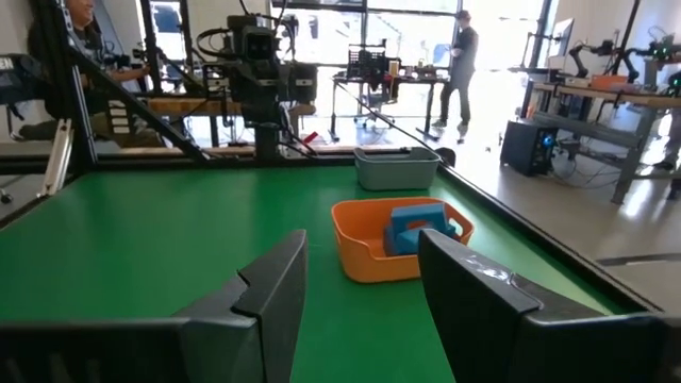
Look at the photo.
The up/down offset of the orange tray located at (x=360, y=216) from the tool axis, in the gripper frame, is 13.0 cm down.
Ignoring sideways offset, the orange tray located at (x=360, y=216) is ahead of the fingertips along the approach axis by 30.3 cm.
